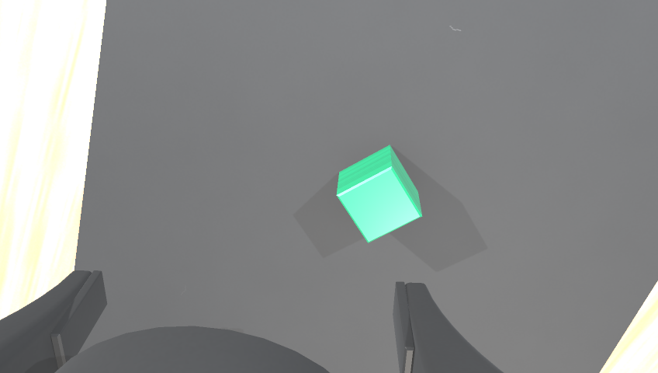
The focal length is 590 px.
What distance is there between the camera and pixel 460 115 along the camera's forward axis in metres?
0.211

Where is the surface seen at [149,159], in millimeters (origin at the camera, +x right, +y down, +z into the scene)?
(-69, -10, 226)

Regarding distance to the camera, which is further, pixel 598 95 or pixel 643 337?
pixel 643 337

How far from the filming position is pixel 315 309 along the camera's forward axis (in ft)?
0.819

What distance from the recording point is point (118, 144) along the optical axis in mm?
224

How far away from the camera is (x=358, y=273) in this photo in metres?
0.241

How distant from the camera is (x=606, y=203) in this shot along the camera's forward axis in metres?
0.221

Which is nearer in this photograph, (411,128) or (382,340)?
(411,128)

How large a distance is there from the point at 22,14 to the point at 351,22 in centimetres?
11.5

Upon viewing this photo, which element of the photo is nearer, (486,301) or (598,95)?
(598,95)

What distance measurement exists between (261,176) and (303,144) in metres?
0.021

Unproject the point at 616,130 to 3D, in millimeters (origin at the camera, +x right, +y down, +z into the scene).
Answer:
(102, -20, 209)

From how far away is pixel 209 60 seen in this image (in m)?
0.208

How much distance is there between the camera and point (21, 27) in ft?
0.682

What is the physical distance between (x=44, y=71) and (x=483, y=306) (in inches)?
7.62

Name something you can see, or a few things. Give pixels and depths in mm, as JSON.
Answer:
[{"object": "block", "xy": [379, 194], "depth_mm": 202}]

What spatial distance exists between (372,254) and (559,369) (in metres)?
0.099

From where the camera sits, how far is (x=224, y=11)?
20.1cm
